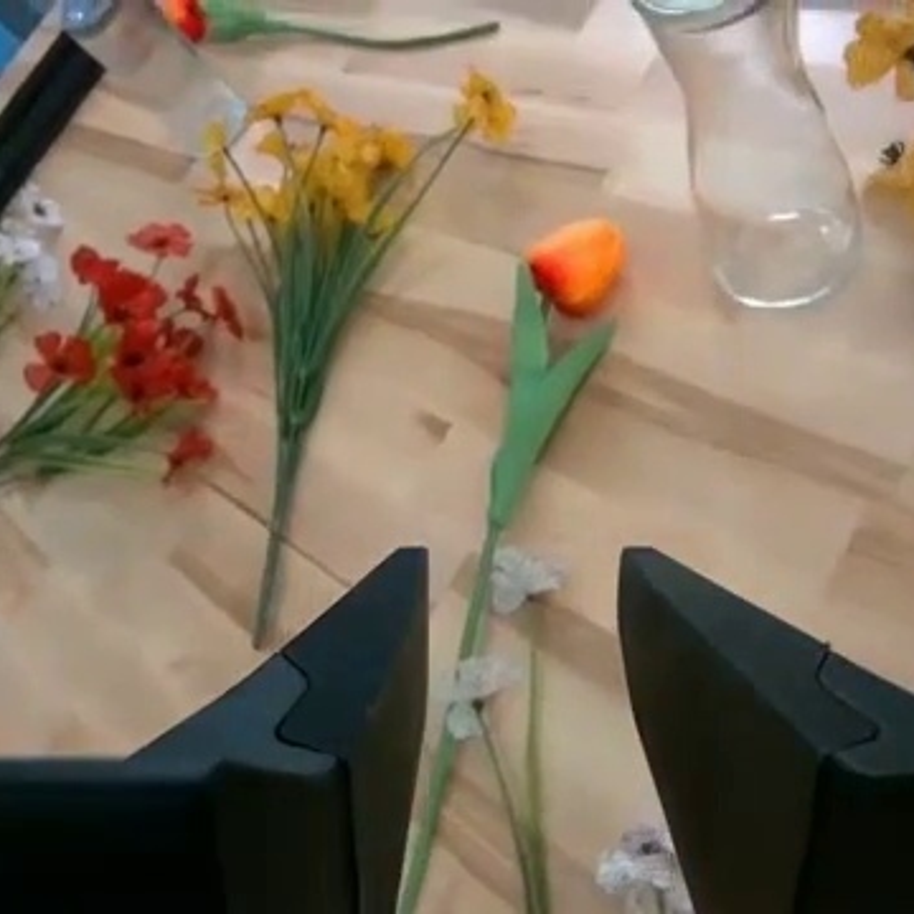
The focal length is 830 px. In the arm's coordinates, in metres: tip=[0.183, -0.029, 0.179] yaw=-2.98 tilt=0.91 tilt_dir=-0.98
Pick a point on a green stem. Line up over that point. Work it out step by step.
Green stem: at (473, 633)
Where the gripper would land: (779, 733)
Offset right in the picture ≈ -0.110 m
Offset up in the picture ≈ 0.043 m
Picture right, in the arm's axes = (cos(yaw), sin(yaw)) = (cos(-2.98), sin(-2.98)) = (-0.987, -0.161)
Picture up, in the arm's axes = (-sin(yaw), cos(yaw)) = (0.161, -0.987)
Move = offset right × picture right + offset up × picture up = -0.110 × (-0.987, -0.161) + 0.043 × (0.161, -0.987) = (0.115, -0.025) m
Target = tip + move = (0.183, -0.029) + (0.115, -0.025) = (0.298, -0.054) m
Length of the move = √(0.115² + (-0.025)²) = 0.118 m
Lined up to begin with (within 0.02 m)? 0.118 ≥ 0.02, so no
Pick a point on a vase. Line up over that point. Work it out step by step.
Vase: at (770, 181)
Where the gripper would land: (779, 733)
Offset right in the picture ≈ 0.030 m
Offset up in the picture ≈ 0.174 m
Picture right, in the arm's axes = (cos(yaw), sin(yaw)) = (cos(-2.98), sin(-2.98)) = (-0.987, -0.161)
Picture up, in the arm's axes = (-sin(yaw), cos(yaw)) = (0.161, -0.987)
Move = offset right × picture right + offset up × picture up = 0.030 × (-0.987, -0.161) + 0.174 × (0.161, -0.987) = (-0.002, -0.177) m
Target = tip + move = (0.183, -0.029) + (-0.002, -0.177) = (0.181, -0.206) m
Length of the move = √((-0.002)² + (-0.177)²) = 0.177 m
Lined up to begin with (within 0.02 m)? 0.177 ≥ 0.02, so no
